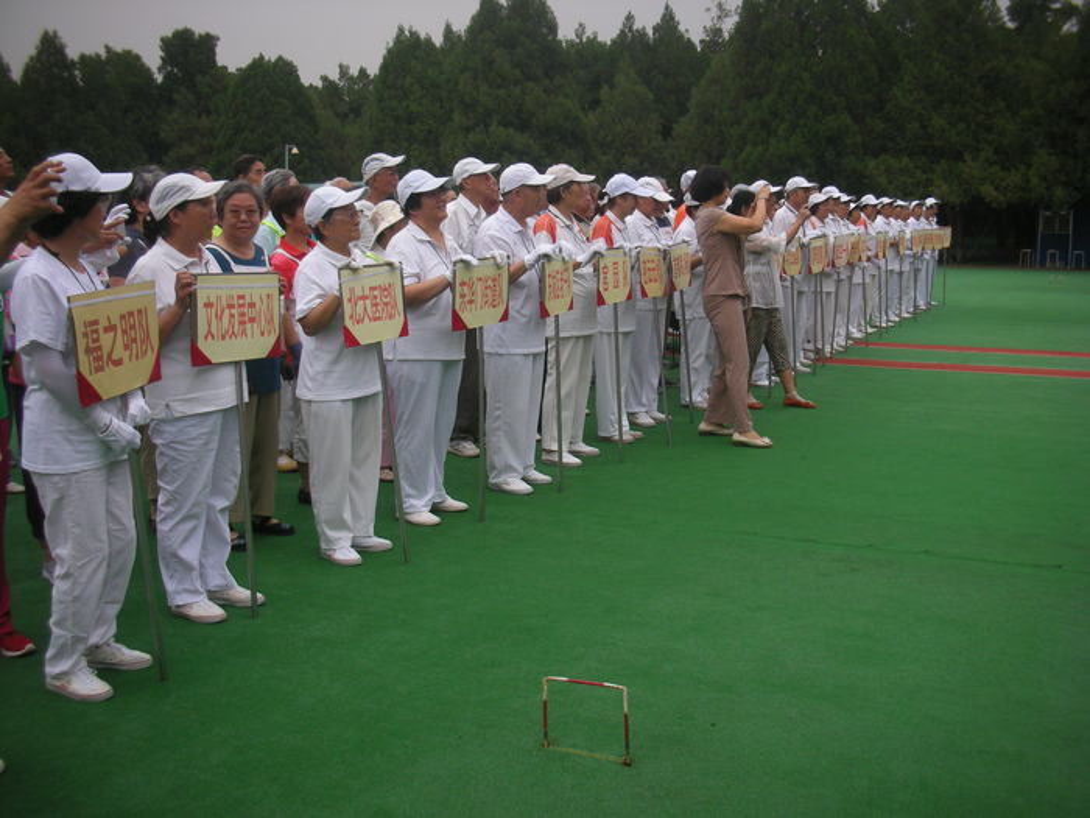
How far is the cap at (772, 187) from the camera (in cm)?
907.2
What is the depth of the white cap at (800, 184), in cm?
985.3
